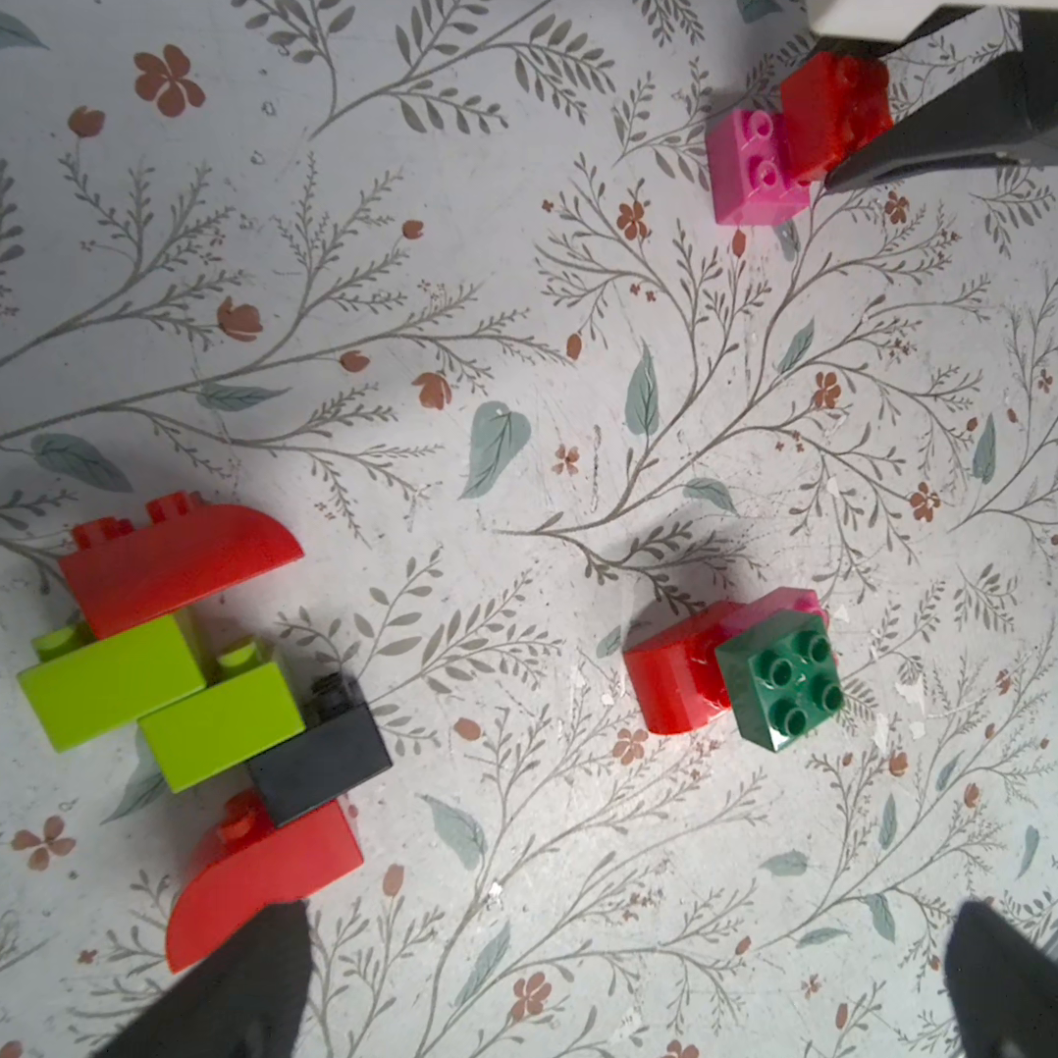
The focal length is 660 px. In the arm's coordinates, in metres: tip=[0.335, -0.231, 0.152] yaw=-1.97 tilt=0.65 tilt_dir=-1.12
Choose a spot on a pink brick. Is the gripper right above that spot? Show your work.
Pink brick: at (762, 196)
Spot straight below the gripper: (435, 727)
Gap right in the picture: about 0.115 m
Gap up in the picture: about 0.178 m
Picture right, in the arm's axes = (cos(yaw), sin(yaw)) = (cos(-1.97), sin(-1.97)) = (-0.389, -0.921)
Picture up, in the arm's axes = (-sin(yaw), cos(yaw)) = (0.921, -0.389)
Move = gap right * picture right + gap up * picture up = 0.115 * (-0.389, -0.921) + 0.178 * (0.921, -0.389) = (0.119, -0.175) m
Target = tip + move = (0.335, -0.231) + (0.119, -0.175) = (0.454, -0.406) m
Length of the move = sqrt(0.119^2 + (-0.175)^2) = 0.212 m
Lined up (within 0.02 m)? 0.212 >= 0.02, so no
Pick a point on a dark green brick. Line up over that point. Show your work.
Dark green brick: at (774, 662)
Spot straight below the gripper: (435, 727)
Gap right in the picture: about 0.090 m
Gap up in the picture: about 0.022 m
Picture right, in the arm's axes = (cos(yaw), sin(yaw)) = (cos(-1.97), sin(-1.97)) = (-0.389, -0.921)
Picture up, in the arm's axes = (-sin(yaw), cos(yaw)) = (0.921, -0.389)
Move = gap right * picture right + gap up * picture up = 0.090 * (-0.389, -0.921) + 0.022 * (0.921, -0.389) = (-0.015, -0.091) m
Target = tip + move = (0.335, -0.231) + (-0.015, -0.091) = (0.320, -0.322) m
Length of the move = sqrt((-0.015)^2 + (-0.091)^2) = 0.092 m
Lined up to begin with (within 0.02 m)? 0.092 >= 0.02, so no
